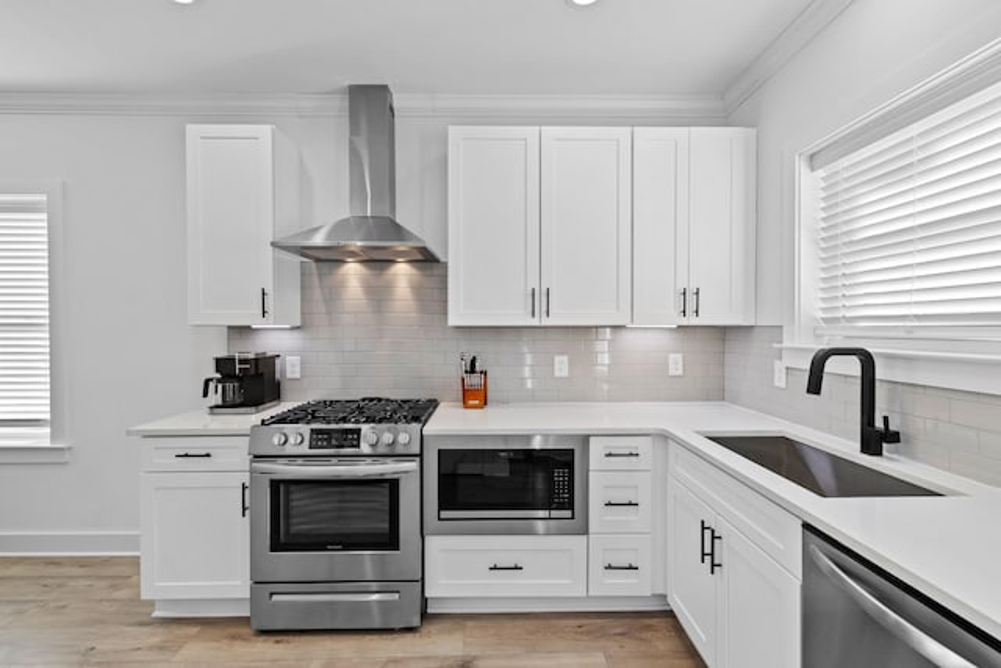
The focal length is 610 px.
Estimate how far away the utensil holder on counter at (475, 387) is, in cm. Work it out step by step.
Edges: (474, 371), (474, 408)
Physical size ≈ 20.4 cm
Size in pixels = 408 - 371 = 37 px
Distance from the camera = focal length × physical size / size in pixels = 610 × 20.4 / 37 = 336.3 cm
